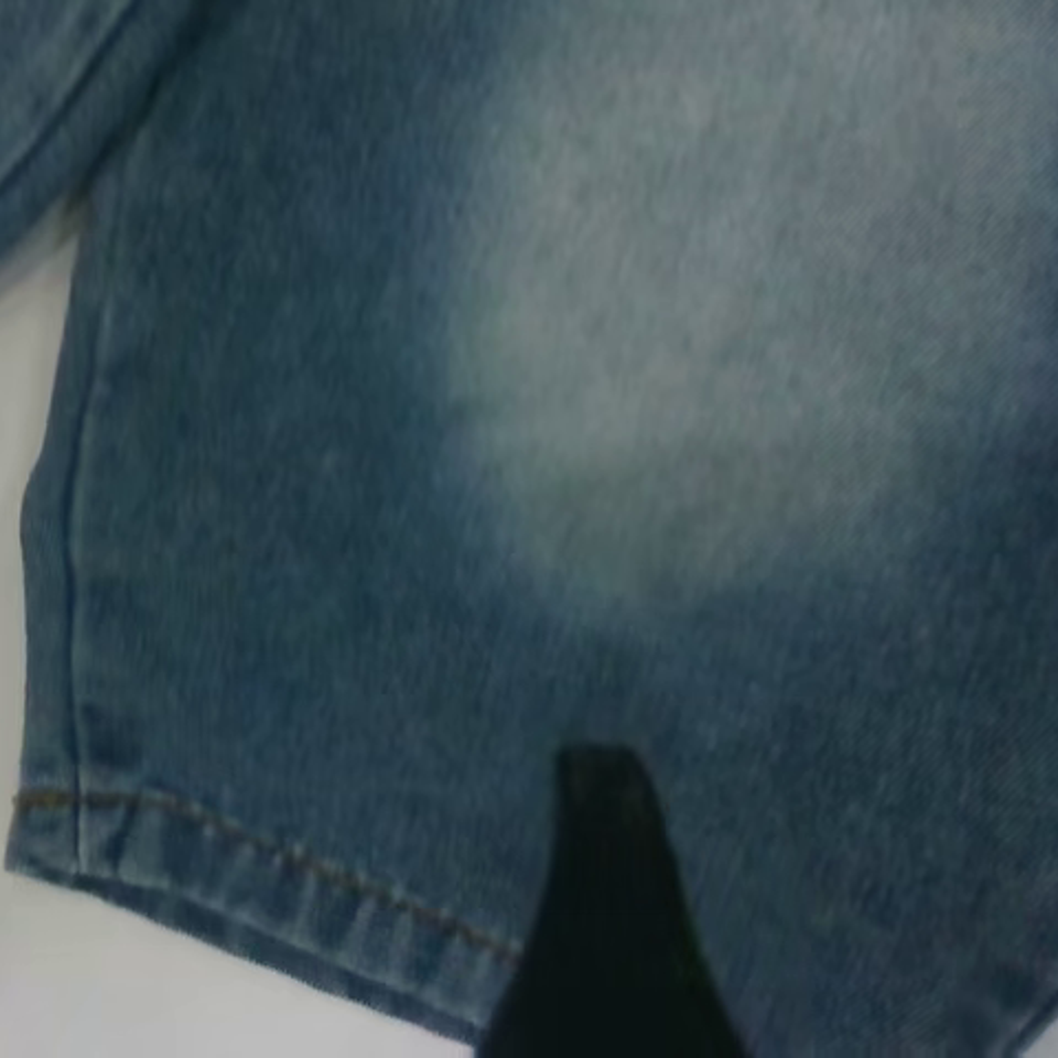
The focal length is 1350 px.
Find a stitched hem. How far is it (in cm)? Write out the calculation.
Location: (166, 858)
Edge pixels: (238, 952), (280, 843)
Span in pixels = sqrt((280 - 238)^2 + (952 - 843)^2) = 117 px
Physical span: about 2.4 cm
Distance = focal length * physical span / span in pixels = 1350 * 2.4 / 117 = 27.7 cm
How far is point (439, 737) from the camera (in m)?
0.253
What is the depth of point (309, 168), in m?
0.248
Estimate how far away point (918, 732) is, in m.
0.236
